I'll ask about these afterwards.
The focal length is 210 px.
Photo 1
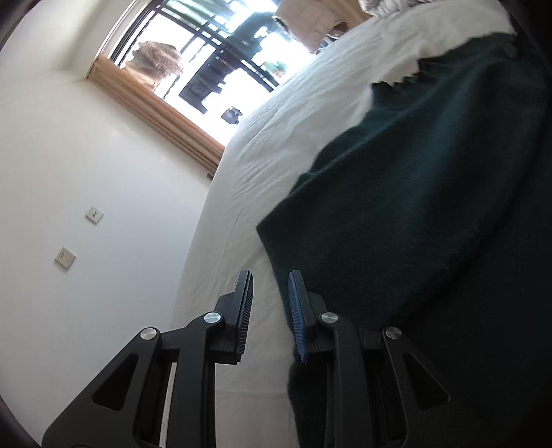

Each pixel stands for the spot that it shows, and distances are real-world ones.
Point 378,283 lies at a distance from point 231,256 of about 20.5 cm.
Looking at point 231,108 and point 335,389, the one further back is point 231,108.
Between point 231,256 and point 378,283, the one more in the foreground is point 378,283.
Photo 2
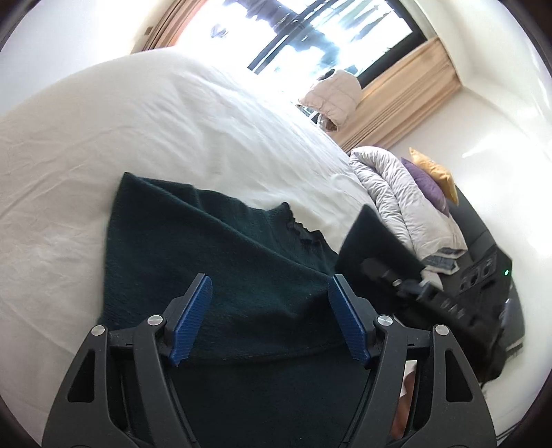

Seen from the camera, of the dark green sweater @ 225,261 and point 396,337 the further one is the dark green sweater @ 225,261.
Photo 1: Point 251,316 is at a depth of 18.8 cm.
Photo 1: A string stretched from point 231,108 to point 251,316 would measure 351.9 cm.
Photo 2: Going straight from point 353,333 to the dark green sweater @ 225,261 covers 15.4 cm.
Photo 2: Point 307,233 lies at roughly 38.1 cm from the camera.
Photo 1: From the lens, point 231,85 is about 277.8 cm away.
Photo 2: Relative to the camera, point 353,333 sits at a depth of 8.0 cm.
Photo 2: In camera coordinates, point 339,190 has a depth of 74.0 cm.
